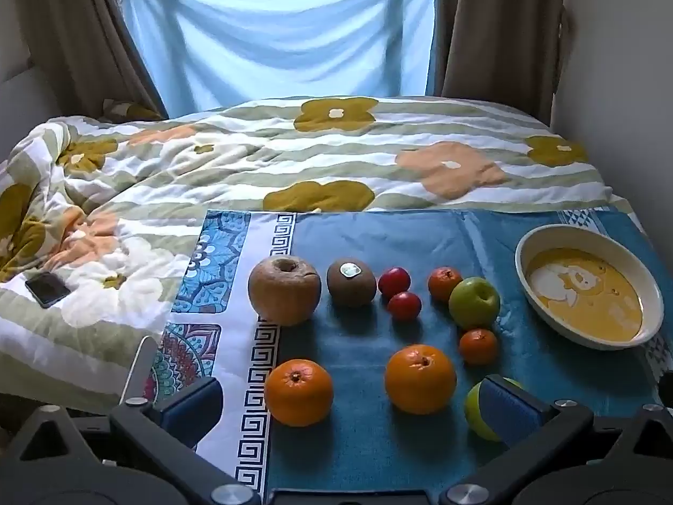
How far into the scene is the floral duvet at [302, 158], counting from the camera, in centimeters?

105.1 centimeters, roughly.

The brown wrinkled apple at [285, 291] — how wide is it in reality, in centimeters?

Approximately 7.0 centimeters.

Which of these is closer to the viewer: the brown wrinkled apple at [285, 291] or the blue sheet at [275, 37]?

the brown wrinkled apple

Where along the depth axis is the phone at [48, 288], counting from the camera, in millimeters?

Estimated at 710 millimeters.

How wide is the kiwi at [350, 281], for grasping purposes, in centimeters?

That'd be about 5.0 centimeters.

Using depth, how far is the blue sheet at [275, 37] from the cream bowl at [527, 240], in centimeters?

Around 144.7 centimeters.

